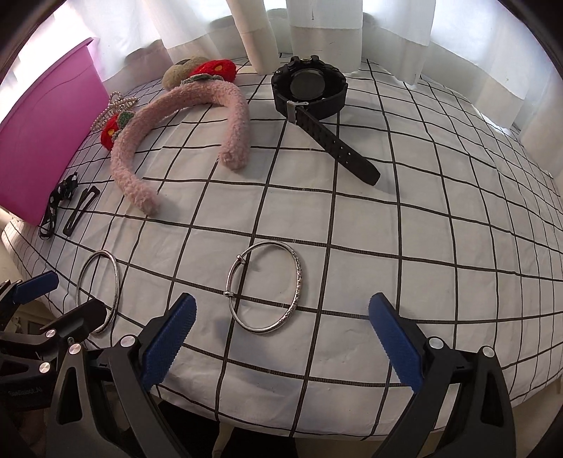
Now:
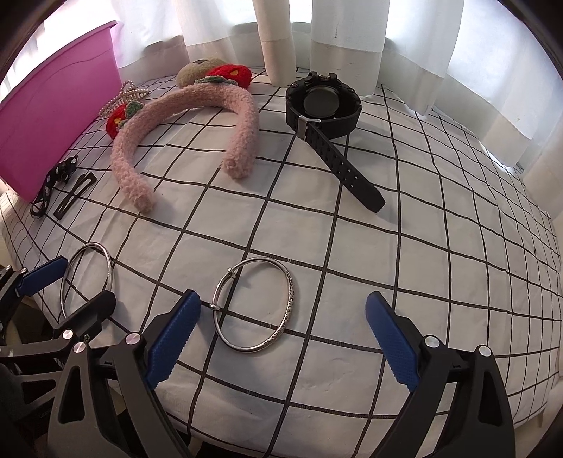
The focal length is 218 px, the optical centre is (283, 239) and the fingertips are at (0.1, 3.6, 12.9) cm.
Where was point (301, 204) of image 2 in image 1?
[300, 185]
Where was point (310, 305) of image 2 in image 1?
[319, 280]
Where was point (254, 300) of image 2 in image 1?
[265, 282]
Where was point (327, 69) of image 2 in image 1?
[309, 51]
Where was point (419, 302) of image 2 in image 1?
[425, 268]
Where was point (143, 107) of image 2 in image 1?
[134, 115]
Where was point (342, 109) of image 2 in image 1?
[329, 89]
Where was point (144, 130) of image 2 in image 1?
[139, 136]
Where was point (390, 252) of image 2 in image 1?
[391, 221]
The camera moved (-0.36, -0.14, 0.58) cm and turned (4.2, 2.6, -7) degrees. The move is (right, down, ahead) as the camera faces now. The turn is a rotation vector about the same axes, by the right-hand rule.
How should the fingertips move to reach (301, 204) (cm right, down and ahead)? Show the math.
Match in image 1: (300, 185)
Lens distortion: small
Without the rotation = (300, 185) rotated by (-4.2, -2.6, 7) degrees = (295, 204)
Shift in x = 295 - 301 = -6 px, too small to triangulate
Depth: about 14.4 cm
Right of the camera = (x - centre x) * depth / focal length = (301 - 283) * 14.4 / 218 = 1.2 cm
Down from the camera = (y - centre y) * depth / focal length = (204 - 239) * 14.4 / 218 = -2.3 cm
Offset = (right, down, depth) - fingertips = (1.2, -2.3, 14.4) - (0.1, 3.6, 12.9) = (1.1, -5.9, 1.5) cm
Between the fingers? no
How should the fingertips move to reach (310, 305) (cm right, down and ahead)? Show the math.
Match in image 1: (319, 280)
Lens distortion: small
Without the rotation = (319, 280) rotated by (-4.2, -2.6, 7) degrees = (303, 300)
Shift in x = 303 - 310 = -7 px, too small to triangulate
Depth: about 11.4 cm
Right of the camera: about 1.5 cm
Down from the camera: about 3.6 cm
Offset = (right, down, depth) - fingertips = (1.5, 3.6, 11.4) - (0.1, 3.6, 12.9) = (1.4, 0.0, -1.5) cm
Between the fingers? yes
